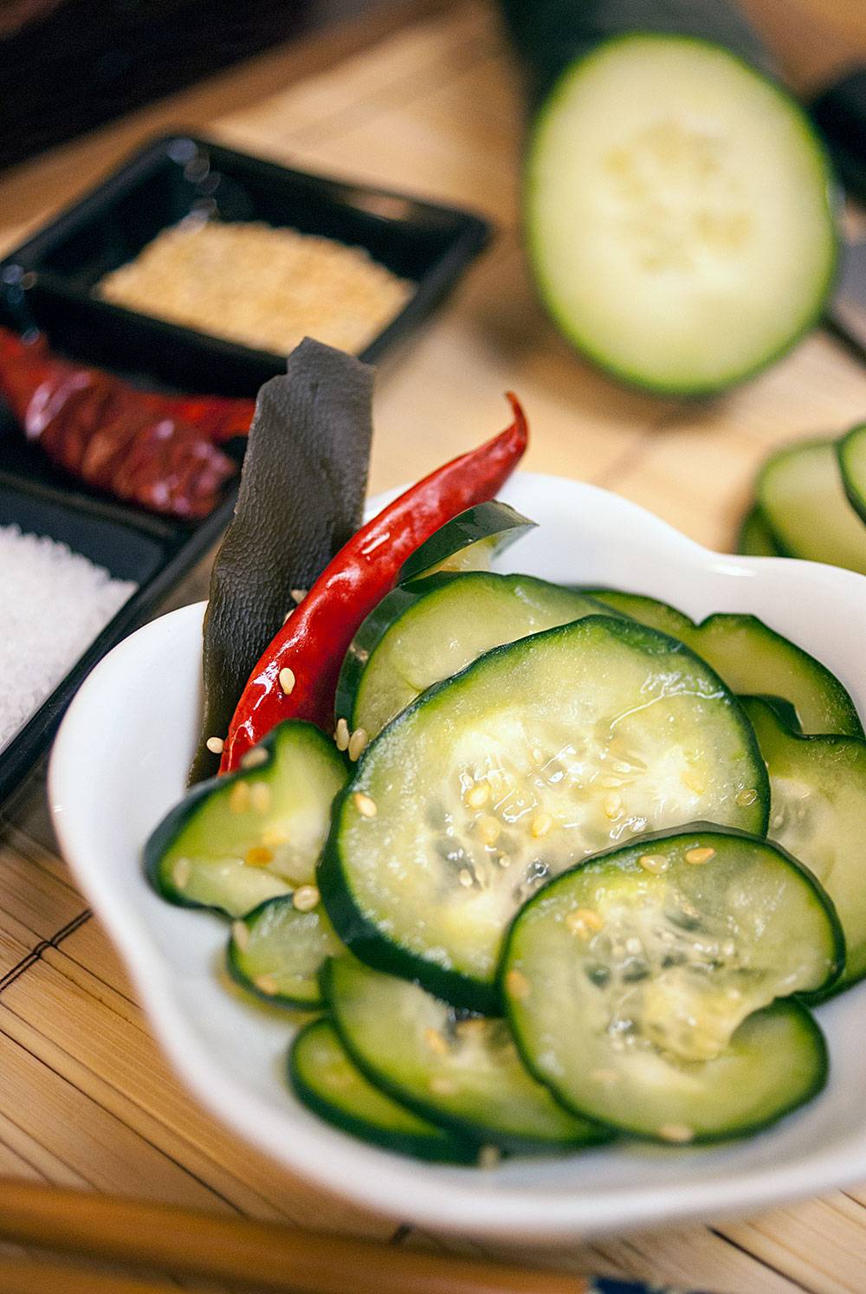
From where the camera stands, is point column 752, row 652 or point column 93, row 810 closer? point column 93, row 810
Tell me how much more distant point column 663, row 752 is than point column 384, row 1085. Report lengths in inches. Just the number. 0.9
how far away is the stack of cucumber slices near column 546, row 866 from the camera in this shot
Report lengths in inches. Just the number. 6.6
